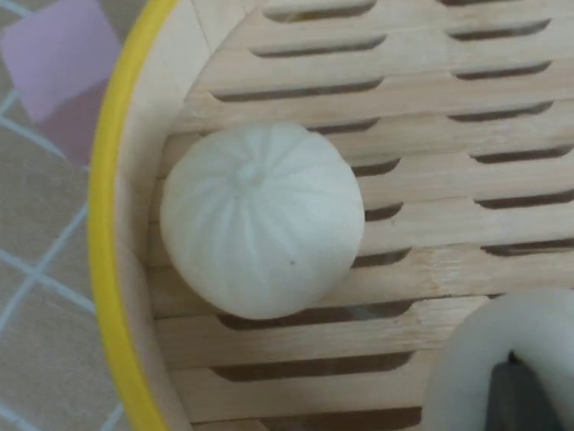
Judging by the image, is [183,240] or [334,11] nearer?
[183,240]

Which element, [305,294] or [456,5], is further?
[456,5]

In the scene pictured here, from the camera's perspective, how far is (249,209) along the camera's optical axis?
165 mm

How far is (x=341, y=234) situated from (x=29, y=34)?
12.6 cm

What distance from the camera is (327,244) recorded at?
6.53 inches

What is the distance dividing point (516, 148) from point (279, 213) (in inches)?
3.18

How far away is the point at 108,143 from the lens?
0.174 metres

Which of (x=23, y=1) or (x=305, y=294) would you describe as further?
(x=23, y=1)

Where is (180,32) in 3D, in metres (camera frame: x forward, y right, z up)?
(0.193, -0.029, 0.050)

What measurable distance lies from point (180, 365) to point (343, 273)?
0.050m

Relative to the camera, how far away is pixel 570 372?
10.4 cm

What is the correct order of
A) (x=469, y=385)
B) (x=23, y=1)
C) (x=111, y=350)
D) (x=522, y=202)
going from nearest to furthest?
1. (x=469, y=385)
2. (x=111, y=350)
3. (x=522, y=202)
4. (x=23, y=1)

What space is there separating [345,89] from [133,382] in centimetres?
11.1

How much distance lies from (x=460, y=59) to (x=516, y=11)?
0.026m

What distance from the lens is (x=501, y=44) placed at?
0.709 feet

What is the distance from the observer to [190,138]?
8.07 inches

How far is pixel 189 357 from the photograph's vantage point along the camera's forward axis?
0.181 metres

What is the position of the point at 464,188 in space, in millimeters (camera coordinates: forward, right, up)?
(196, 51, 8)

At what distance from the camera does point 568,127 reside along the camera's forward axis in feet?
0.667

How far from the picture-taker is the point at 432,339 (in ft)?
0.588

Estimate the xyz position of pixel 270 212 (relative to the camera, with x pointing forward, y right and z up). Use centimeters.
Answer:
(16.5, -0.4, 0.1)

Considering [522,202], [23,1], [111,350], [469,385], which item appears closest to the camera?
[469,385]

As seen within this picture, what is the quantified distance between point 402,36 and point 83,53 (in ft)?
0.327
